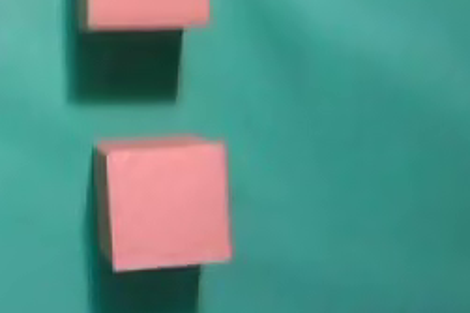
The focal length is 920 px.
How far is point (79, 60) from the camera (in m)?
0.248
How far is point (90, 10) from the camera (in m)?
0.221
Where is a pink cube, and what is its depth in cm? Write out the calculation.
Pixel: (161, 192)
Endpoints: (159, 140), (167, 267)
Span in pixels = √((167 − 159)² + (267 − 140)²) = 127 px
Physical span ≈ 3.1 cm
Depth = focal length × physical span / span in pixels = 920 × 3.1 / 127 = 22.5 cm
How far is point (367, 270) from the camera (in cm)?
26.3
